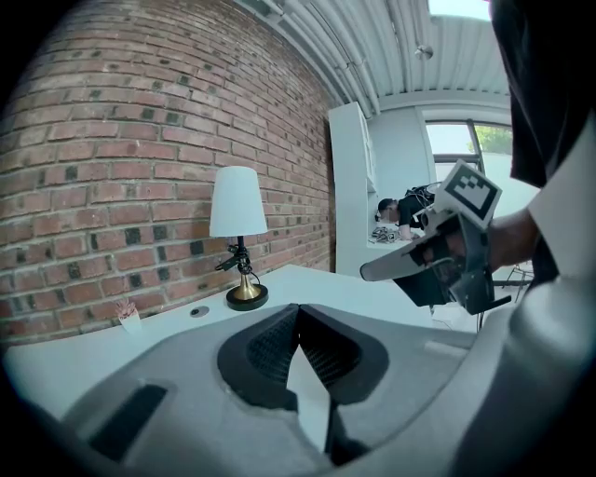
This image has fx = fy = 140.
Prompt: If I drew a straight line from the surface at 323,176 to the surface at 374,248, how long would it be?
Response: 66.6 cm

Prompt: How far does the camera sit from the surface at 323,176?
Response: 103.7 cm

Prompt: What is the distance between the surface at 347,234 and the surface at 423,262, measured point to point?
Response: 97.0 cm

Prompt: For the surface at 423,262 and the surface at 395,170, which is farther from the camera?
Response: the surface at 395,170

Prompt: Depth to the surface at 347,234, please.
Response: 105.0 cm

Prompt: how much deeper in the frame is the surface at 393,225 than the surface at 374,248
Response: 47.1 cm

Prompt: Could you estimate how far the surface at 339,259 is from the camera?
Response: 111.3 cm

